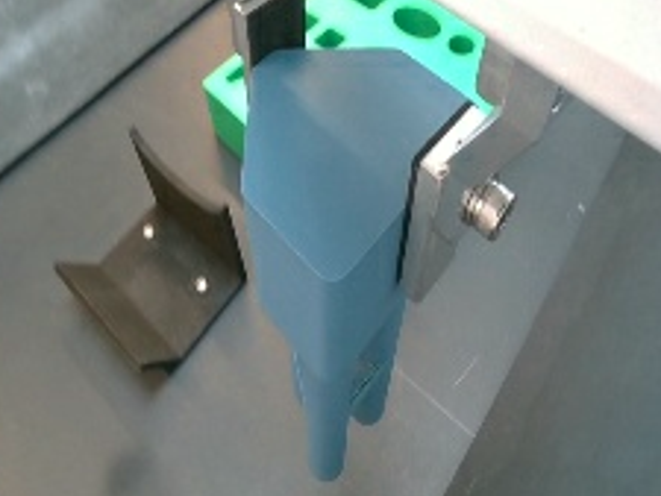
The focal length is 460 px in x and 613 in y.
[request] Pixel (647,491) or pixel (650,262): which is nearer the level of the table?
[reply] pixel (650,262)
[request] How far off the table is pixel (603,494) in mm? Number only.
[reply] 83
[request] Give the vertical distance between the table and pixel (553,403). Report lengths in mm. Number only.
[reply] 45
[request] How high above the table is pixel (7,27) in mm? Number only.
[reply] 67
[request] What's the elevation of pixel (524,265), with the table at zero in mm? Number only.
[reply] 0
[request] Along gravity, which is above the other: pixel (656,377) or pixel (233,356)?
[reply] pixel (656,377)
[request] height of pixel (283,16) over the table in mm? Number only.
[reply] 249
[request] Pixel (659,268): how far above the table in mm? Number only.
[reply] 67
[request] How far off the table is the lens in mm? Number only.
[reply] 324
